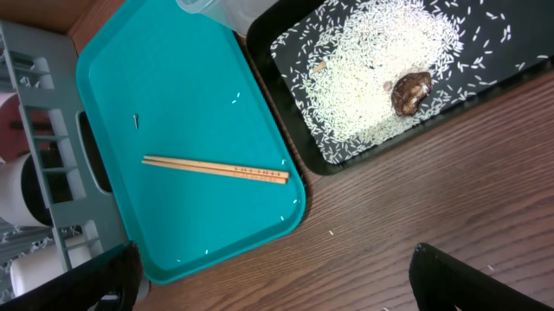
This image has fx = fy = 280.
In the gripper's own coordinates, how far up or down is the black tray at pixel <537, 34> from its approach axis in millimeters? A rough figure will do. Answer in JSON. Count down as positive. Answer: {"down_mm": -65}
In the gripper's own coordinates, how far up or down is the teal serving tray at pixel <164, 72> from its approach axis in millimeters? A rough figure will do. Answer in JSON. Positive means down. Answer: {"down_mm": -9}
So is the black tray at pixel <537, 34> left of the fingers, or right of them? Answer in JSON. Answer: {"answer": "right"}
